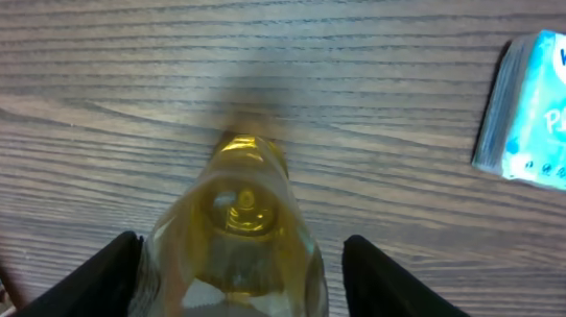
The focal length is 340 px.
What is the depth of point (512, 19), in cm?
18.7
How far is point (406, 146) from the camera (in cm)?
19.3
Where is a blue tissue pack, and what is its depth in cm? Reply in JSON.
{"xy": [538, 120], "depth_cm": 16.4}
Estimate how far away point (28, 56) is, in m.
0.194
